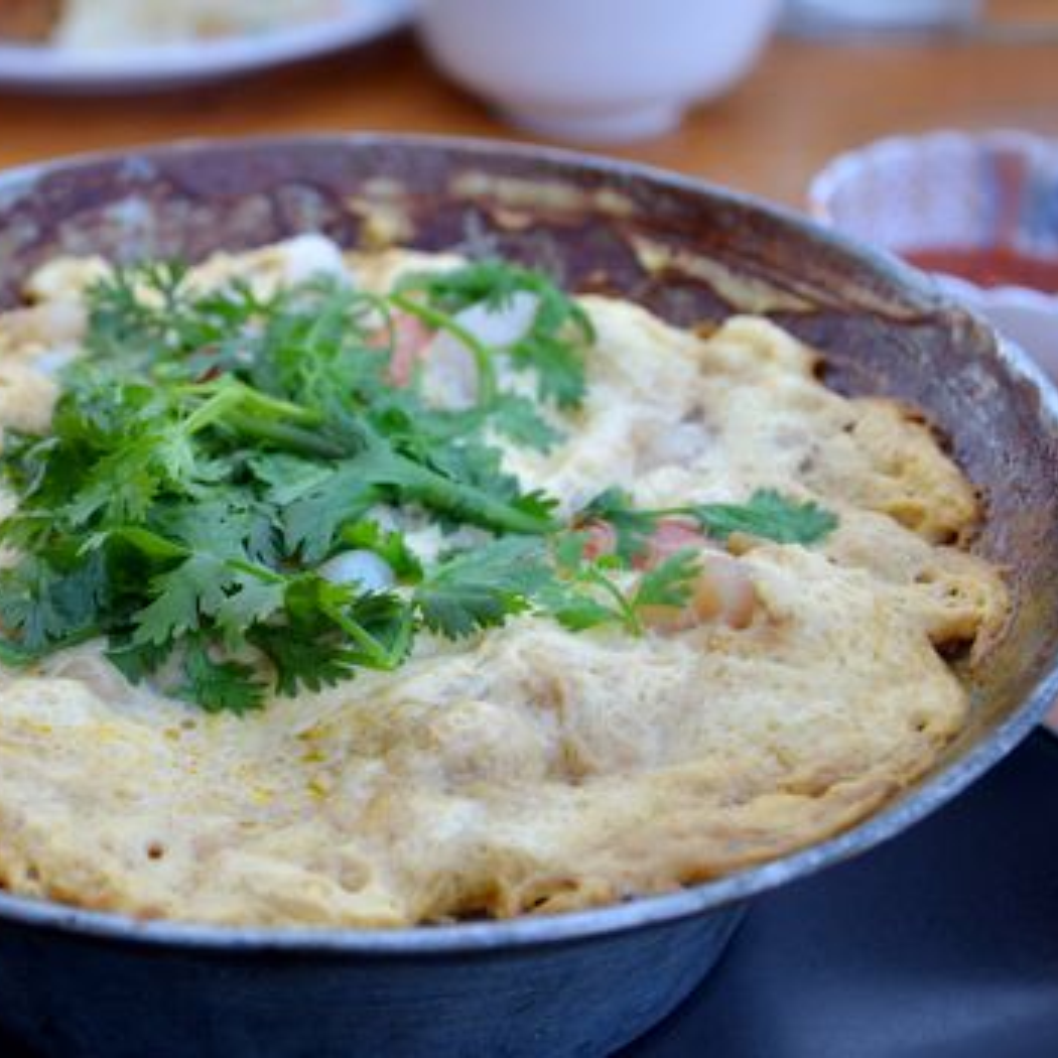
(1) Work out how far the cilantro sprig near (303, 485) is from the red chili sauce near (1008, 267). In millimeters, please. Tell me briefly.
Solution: Best guess: 213 mm.
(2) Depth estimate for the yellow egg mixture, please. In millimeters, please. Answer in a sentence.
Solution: It's 337 mm away.
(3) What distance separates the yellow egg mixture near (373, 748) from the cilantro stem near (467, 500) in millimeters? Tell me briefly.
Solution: Around 47 mm.
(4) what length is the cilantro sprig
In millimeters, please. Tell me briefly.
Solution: Around 109 mm long.
